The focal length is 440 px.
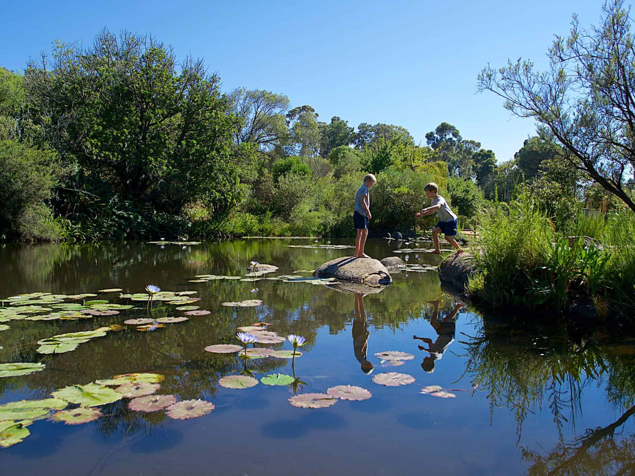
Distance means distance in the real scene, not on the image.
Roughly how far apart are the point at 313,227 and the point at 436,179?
27.1ft

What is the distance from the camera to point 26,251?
12.5 m

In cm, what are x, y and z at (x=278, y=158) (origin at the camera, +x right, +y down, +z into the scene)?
(-355, -729, 4020)

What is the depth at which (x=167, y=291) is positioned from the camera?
6.72 metres

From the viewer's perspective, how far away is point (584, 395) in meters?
3.30

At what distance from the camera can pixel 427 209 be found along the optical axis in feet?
28.5

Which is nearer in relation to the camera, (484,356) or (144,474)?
(144,474)

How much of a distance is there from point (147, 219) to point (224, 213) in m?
3.72

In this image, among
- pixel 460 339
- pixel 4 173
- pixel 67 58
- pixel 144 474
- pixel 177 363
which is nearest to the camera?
pixel 144 474

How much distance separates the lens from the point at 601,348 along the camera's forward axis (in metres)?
4.42

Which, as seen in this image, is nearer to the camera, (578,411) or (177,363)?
(578,411)

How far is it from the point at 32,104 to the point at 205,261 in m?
12.6

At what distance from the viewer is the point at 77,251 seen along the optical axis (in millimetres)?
12865

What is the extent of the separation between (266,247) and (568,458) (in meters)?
14.7

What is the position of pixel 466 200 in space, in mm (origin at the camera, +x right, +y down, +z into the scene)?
(8408, -2147, 25065)

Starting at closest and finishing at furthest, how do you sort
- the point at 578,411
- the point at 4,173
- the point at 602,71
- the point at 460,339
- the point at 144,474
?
1. the point at 144,474
2. the point at 578,411
3. the point at 460,339
4. the point at 602,71
5. the point at 4,173

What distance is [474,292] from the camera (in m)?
6.97

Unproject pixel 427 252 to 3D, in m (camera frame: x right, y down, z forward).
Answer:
(3.76, 0.51, 15.14)

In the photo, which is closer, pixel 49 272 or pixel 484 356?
pixel 484 356

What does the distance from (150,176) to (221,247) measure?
21.1ft

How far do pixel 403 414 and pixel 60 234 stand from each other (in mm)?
16483

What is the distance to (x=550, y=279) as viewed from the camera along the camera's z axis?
577 centimetres

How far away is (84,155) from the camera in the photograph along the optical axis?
61.3 ft
